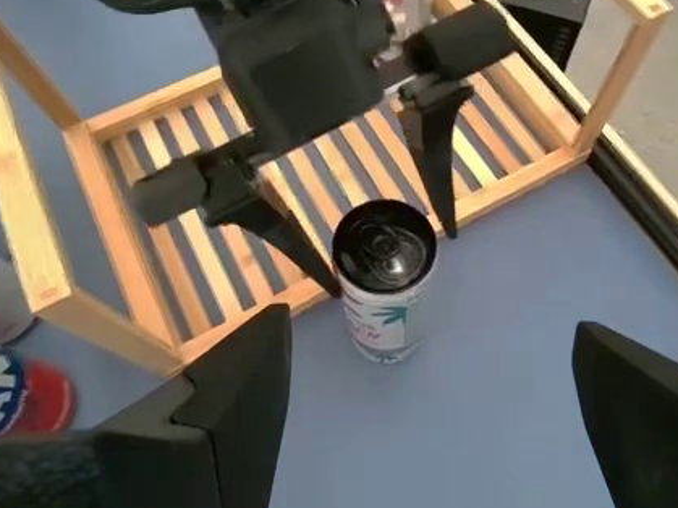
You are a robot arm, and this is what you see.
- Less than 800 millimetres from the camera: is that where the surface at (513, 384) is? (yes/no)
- yes
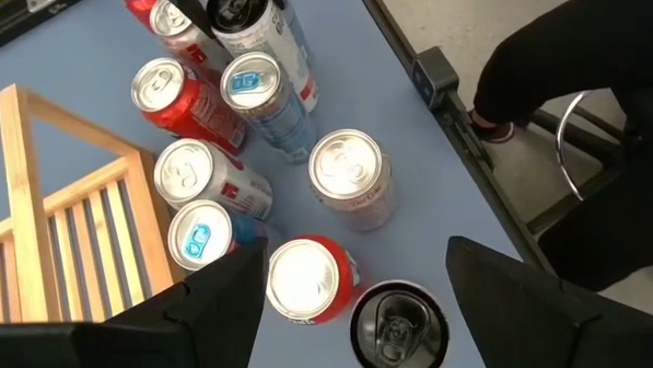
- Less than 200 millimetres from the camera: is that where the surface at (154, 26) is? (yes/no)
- no
